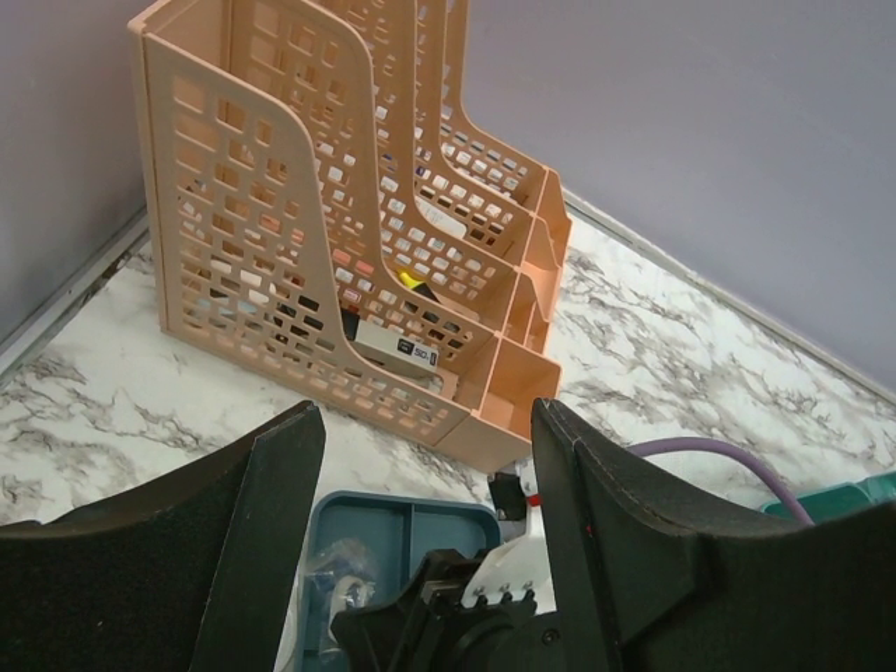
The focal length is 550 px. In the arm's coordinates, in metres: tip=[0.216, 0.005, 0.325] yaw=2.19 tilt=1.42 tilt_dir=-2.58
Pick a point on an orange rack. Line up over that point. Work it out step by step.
Orange rack: pixel (322, 252)
Where the gripper would land: (288, 572)
Gap right in the picture ≈ -0.023 m (measured in the arm's xy plane; from this camera angle, the point appears right of the landing spot)
Gap up in the picture ≈ 0.149 m
Picture right, in the arm's axes = (cos(yaw), sin(yaw)) = (cos(2.19), sin(2.19)) = (-0.580, 0.814)
Picture up, in the arm's axes = (-sin(yaw), cos(yaw)) = (-0.814, -0.580)
Move = gap right × picture right + gap up × picture up = -0.023 × (-0.580, 0.814) + 0.149 × (-0.814, -0.580) = (-0.108, -0.105) m
Goal = tip + move = (0.216, 0.005) + (-0.108, -0.105) = (0.108, -0.100) m
Distance to move = √((-0.108)² + (-0.105)²) = 0.151 m
Lined up already (within 0.02 m)? 0.151 ≥ 0.02, so no
